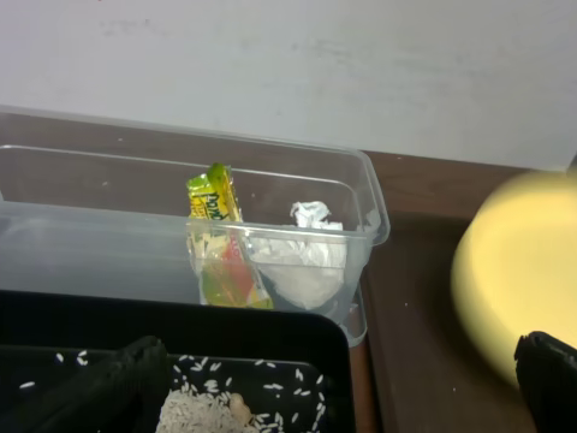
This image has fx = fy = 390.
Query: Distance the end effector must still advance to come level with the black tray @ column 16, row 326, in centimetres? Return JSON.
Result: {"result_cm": 11.8}
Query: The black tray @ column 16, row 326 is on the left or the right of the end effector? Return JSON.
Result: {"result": "left"}
